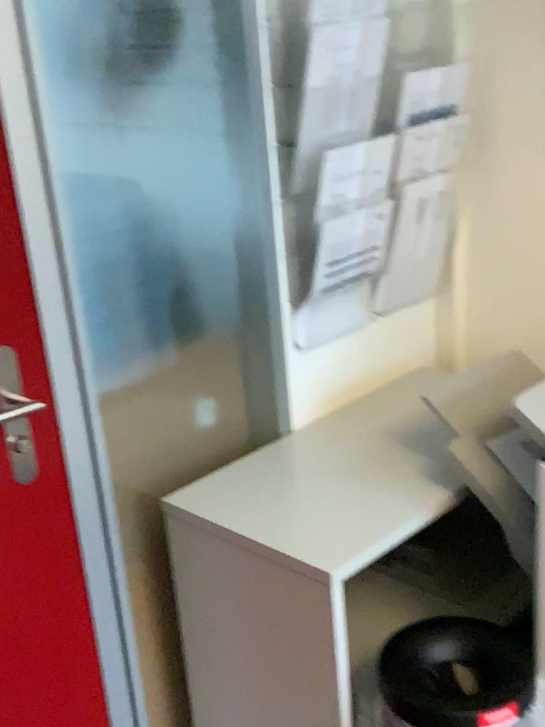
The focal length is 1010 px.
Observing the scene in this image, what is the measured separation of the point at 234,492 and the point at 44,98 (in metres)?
0.76

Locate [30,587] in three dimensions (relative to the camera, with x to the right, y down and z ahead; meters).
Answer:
(-0.40, 0.37, 1.66)

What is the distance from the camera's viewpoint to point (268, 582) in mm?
1696

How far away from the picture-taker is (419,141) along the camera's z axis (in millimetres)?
2031

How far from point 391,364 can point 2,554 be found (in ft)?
3.23

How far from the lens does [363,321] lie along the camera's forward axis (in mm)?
2112

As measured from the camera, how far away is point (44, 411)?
5.33ft

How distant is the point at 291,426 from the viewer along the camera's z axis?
2.10m

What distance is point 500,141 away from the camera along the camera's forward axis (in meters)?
2.14

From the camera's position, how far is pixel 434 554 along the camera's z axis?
7.24 ft

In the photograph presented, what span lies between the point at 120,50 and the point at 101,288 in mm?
434

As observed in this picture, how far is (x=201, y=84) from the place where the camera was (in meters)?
1.86

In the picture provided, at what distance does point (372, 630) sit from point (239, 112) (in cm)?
102

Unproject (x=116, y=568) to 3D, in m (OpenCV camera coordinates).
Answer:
(-0.28, 0.37, 1.79)

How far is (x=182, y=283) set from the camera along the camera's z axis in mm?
2779

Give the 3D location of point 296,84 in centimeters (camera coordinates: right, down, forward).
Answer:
(4, -50, 182)
